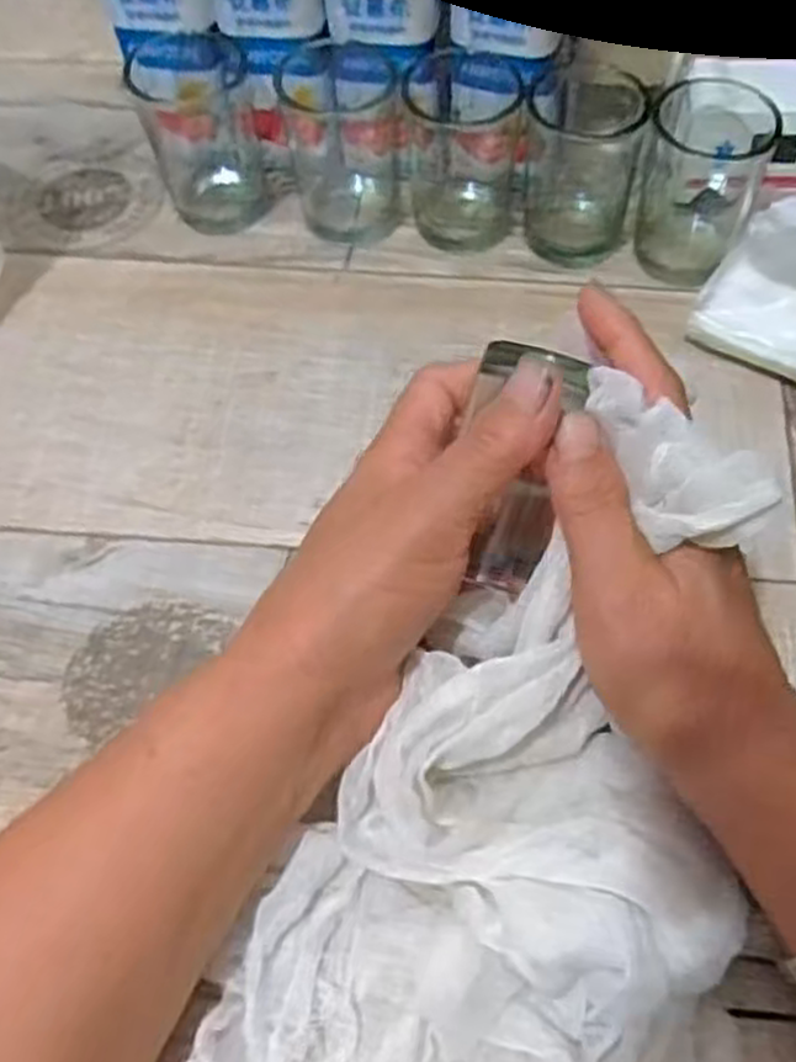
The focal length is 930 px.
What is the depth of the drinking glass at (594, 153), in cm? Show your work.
Edges: (594, 65), (569, 268)
Real size: about 9.4 cm
Apparent size = sqrt((594 - 569)^2 + (268 - 65)^2) = 205 px
Depth = focal length * real size / apparent size = 930 * 9.4 / 205 = 42.6 cm
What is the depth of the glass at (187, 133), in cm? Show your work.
Edges: (159, 34), (239, 232)
Real size: about 10.1 cm
Apparent size = sqrt((239 - 159)^2 + (232 - 34)^2) = 214 px
Depth = focal length * real size / apparent size = 930 * 10.1 / 214 = 43.9 cm
